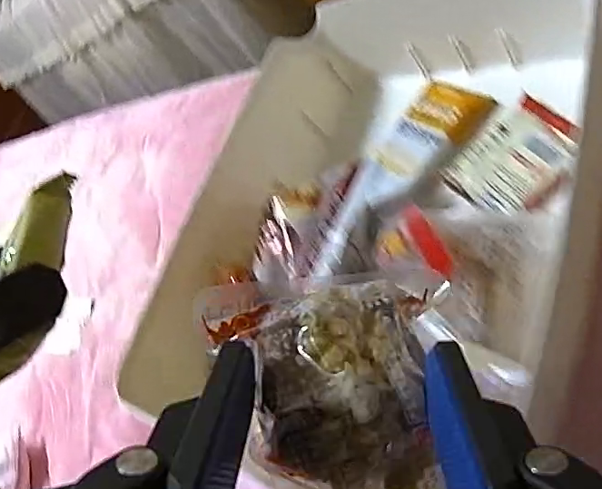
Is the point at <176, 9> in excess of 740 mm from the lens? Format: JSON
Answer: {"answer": true}
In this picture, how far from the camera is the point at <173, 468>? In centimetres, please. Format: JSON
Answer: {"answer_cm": 8.4}
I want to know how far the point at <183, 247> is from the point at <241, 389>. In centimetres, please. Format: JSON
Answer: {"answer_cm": 25.5}
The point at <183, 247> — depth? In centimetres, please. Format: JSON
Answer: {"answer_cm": 35.5}
